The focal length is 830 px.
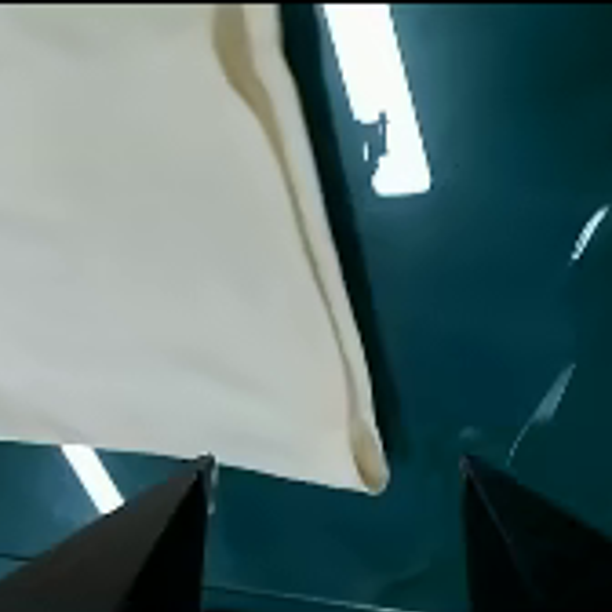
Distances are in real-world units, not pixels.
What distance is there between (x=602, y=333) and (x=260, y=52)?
0.406ft

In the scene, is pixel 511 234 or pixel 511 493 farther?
pixel 511 234

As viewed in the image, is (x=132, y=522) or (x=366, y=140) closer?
(x=132, y=522)

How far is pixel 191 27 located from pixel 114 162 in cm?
5.3

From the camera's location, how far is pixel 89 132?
0.259 m

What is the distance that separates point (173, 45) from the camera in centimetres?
23.3

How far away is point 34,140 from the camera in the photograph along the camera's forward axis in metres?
0.267

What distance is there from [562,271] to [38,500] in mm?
281

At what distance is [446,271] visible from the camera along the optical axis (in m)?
0.246

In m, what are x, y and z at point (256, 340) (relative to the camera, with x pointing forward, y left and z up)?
(0.281, 0.017, -0.012)

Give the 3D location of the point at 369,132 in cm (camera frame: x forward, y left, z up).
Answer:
(23.1, -1.7, 4.7)

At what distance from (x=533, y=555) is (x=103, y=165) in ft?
0.611

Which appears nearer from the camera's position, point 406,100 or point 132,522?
point 132,522

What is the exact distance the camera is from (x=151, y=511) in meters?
0.134

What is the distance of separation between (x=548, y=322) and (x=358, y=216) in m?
0.063

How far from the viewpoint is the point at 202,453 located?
32.6 cm

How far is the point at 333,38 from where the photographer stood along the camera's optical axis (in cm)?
22.1

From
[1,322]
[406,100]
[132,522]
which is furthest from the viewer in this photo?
[1,322]

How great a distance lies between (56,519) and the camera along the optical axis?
40.4 centimetres

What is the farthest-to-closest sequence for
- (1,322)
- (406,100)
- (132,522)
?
(1,322) → (406,100) → (132,522)

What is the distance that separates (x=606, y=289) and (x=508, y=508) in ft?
0.358

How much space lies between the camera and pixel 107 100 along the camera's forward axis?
25.0 centimetres

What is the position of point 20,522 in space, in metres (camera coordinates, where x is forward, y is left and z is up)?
(0.418, 0.146, -0.111)
